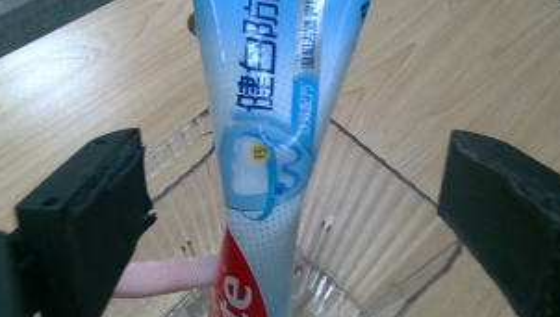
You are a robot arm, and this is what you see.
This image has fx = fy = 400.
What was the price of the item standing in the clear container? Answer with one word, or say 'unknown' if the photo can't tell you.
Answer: Unknown
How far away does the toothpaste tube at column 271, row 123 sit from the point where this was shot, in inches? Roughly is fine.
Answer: Approx. 4 inches.
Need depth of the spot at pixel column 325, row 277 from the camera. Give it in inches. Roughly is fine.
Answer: Approx. 9 inches.
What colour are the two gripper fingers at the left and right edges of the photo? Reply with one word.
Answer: Black
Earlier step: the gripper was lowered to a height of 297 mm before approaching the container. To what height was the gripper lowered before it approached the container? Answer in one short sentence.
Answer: The gripper was lowered to 297 mm.
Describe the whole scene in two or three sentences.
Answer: A blue and white toothpaste tube with a red area near the bottom stands in a clear, ribbed container on a light wood-grain surface. A pink ridged object is at the lower left, next to the tube. Two dark gripper fingers are visible at either side of the view.
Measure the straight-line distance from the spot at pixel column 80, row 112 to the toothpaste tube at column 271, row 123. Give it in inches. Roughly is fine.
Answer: Approx. 9 inches.
